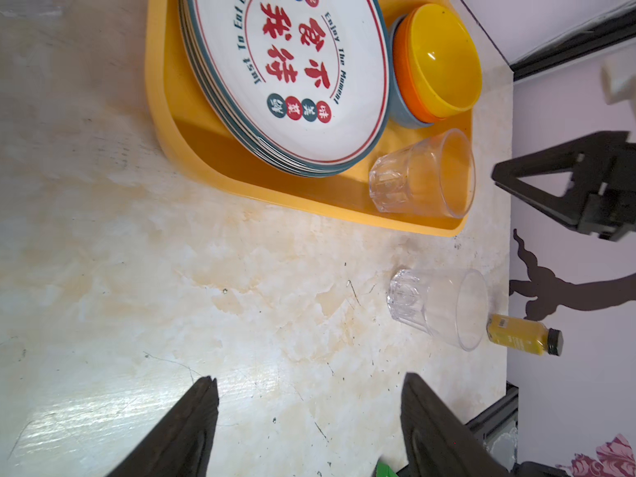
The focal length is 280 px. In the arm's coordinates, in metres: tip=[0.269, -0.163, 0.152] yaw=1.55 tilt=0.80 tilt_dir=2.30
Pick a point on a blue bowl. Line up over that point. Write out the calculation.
Blue bowl: at (399, 111)
Spot straight below the gripper: (188, 315)
Offset right in the image ≈ 0.212 m
Offset up in the image ≈ 0.189 m
Image right, in the arm's axes = (cos(yaw), sin(yaw)) = (cos(1.55), sin(1.55)) = (0.021, 1.000)
Image up, in the arm's axes = (-sin(yaw), cos(yaw)) = (-1.000, 0.021)
Move = offset right · image right + offset up · image up = 0.212 · (0.021, 1.000) + 0.189 · (-1.000, 0.021) = (-0.185, 0.216) m
Goal = tip + move = (0.269, -0.163) + (-0.185, 0.216) = (0.084, 0.053) m
Length of the move = √((-0.185)² + 0.216²) = 0.284 m
Already lined up (within 0.02 m)? 0.284 ≥ 0.02, so no
